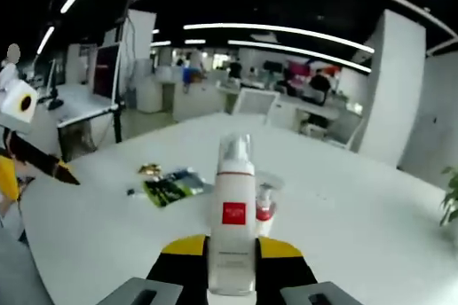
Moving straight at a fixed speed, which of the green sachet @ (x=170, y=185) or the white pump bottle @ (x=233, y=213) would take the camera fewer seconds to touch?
the white pump bottle
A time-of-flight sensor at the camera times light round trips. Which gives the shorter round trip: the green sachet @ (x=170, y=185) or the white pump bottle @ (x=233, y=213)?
the white pump bottle
